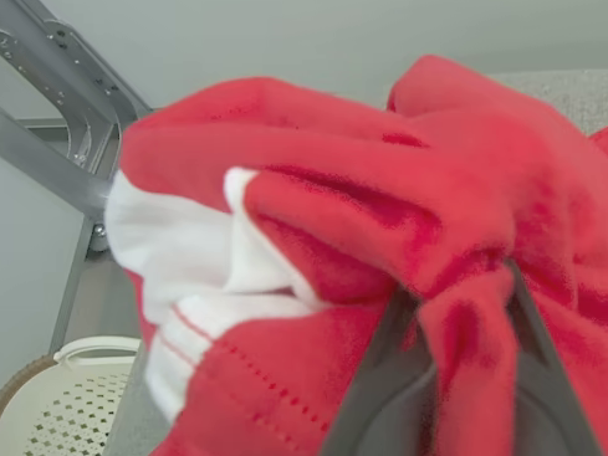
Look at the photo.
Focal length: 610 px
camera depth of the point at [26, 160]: 0.686 m
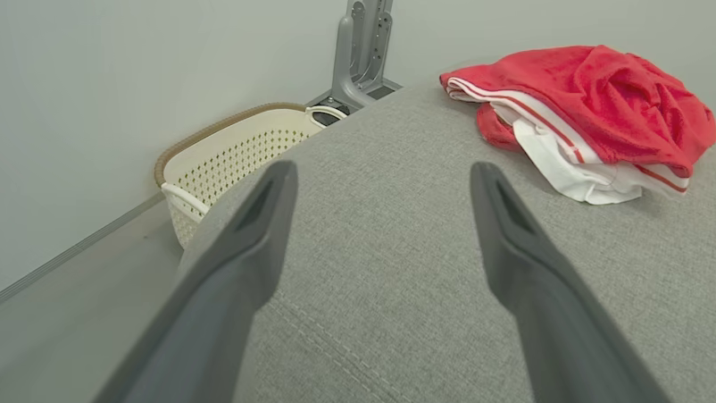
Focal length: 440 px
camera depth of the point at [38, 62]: 0.413 m
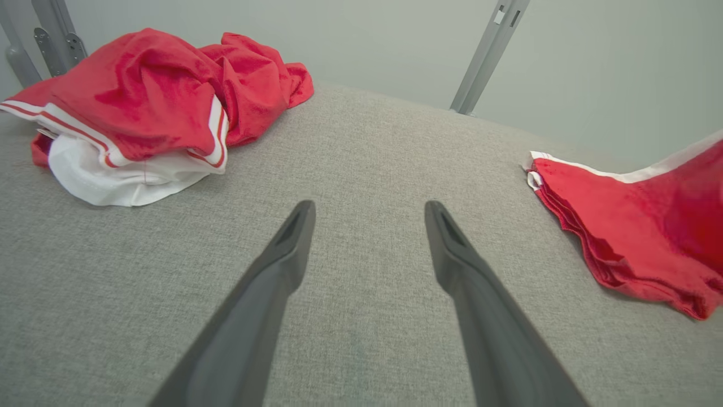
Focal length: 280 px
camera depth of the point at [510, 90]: 0.682 m
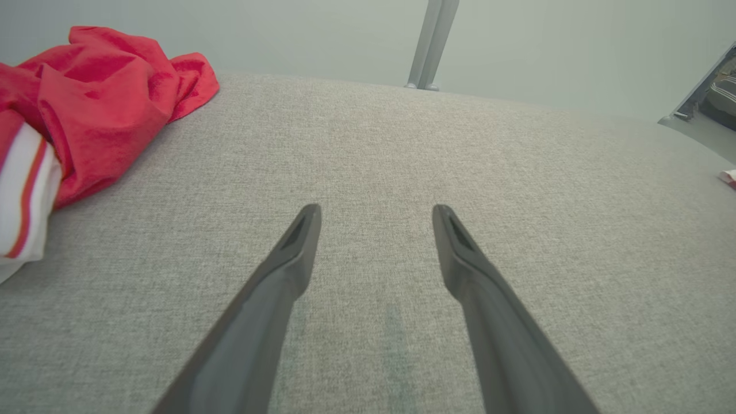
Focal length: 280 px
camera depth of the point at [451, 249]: 0.087 m
